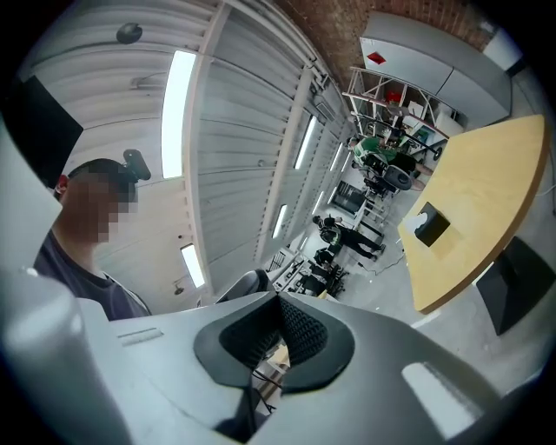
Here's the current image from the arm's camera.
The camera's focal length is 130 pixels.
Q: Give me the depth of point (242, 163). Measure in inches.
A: 82.8 in
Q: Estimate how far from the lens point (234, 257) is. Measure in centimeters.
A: 345.3 cm
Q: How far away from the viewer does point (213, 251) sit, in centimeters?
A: 266.8 cm
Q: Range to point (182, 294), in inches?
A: 96.7 in
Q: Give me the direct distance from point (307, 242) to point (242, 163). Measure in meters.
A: 3.685 m
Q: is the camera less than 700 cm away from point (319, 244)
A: Yes
